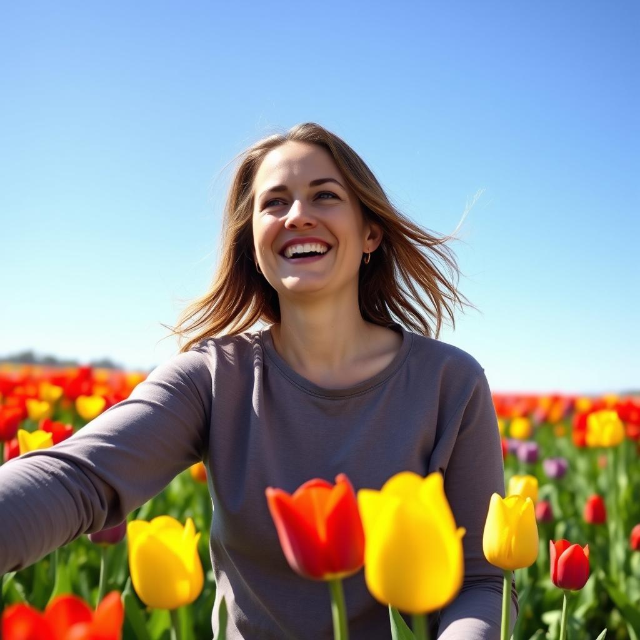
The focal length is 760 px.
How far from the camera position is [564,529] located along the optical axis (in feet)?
13.3

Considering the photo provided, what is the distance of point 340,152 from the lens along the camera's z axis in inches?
103

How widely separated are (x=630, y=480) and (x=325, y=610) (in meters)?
3.98

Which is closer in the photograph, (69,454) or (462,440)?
(69,454)

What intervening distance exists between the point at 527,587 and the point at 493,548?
1.63 m

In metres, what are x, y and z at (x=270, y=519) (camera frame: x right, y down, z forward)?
(-0.14, 0.57, 2.16)

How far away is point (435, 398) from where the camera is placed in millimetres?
2277

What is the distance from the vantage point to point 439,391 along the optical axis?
2299 mm

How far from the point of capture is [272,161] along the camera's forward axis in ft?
8.66

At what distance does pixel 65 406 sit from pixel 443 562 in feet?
15.8

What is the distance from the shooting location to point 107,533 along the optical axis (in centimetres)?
267

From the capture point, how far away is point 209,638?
2922mm

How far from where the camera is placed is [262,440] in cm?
221

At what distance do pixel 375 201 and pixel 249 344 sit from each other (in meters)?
0.66

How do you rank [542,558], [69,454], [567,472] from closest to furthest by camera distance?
[69,454], [542,558], [567,472]

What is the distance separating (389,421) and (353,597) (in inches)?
19.9

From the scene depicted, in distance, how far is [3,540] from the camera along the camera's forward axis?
1.47m

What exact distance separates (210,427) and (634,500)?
12.5ft

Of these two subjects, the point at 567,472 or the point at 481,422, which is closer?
the point at 481,422

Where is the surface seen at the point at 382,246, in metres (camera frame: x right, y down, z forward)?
(0.24, -0.28, 2.93)

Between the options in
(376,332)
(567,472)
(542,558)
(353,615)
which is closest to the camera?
(353,615)

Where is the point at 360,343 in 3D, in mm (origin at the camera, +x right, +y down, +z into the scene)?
(135, 79, 2561)

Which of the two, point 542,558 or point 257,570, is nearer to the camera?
point 257,570
